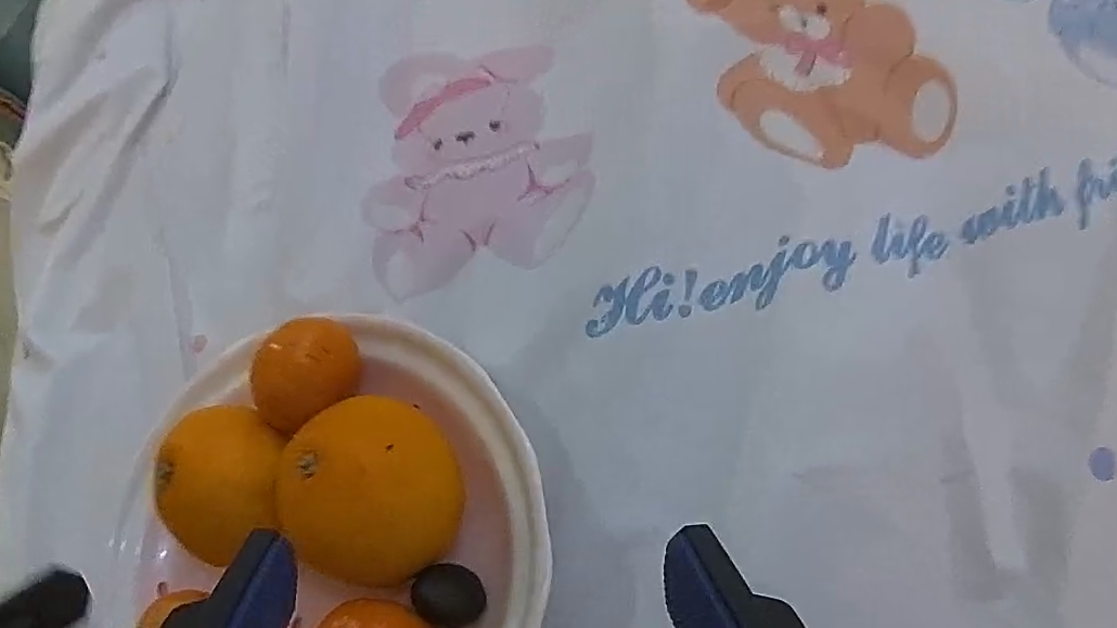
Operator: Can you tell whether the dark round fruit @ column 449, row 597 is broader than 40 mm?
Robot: No.
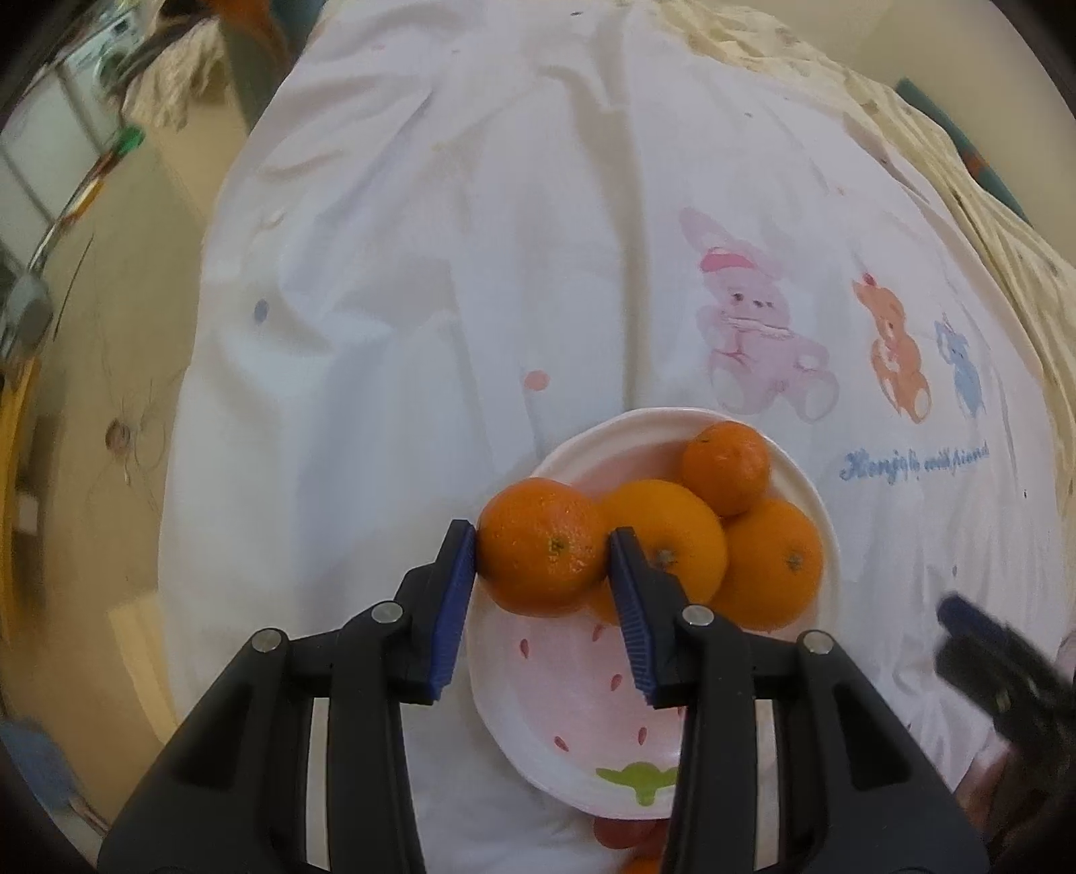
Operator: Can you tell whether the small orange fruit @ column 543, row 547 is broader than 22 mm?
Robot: Yes.
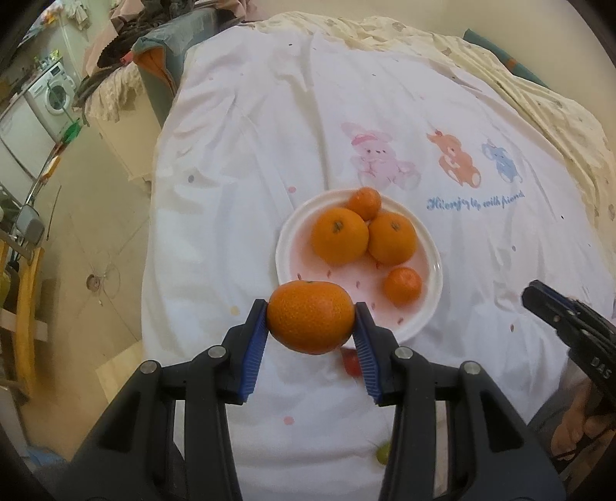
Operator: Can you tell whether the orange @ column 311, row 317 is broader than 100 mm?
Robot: No.
